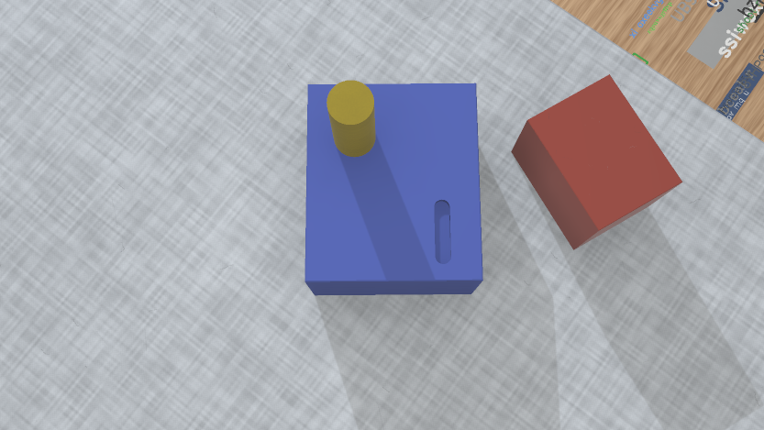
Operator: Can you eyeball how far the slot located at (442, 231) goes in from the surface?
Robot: approx. 0.3 cm
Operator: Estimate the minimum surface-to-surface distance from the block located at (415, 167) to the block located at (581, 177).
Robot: approx. 2.5 cm
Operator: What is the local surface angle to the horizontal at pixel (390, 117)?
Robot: approx. 0 degrees
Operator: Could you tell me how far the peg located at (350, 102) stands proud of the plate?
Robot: approx. 4.8 cm
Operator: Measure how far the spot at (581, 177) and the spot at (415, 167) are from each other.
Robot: approx. 8.2 cm
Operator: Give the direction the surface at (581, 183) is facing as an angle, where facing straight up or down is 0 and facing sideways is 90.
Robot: approx. 0 degrees
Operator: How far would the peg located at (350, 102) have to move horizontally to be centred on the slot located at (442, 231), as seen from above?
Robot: approx. 6.5 cm
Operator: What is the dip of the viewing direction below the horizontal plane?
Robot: approx. 77 degrees
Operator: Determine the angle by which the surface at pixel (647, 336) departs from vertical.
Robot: approx. 90 degrees
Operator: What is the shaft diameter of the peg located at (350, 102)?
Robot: approx. 2.1 cm
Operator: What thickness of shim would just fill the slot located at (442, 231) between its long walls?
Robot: approx. 0.8 cm
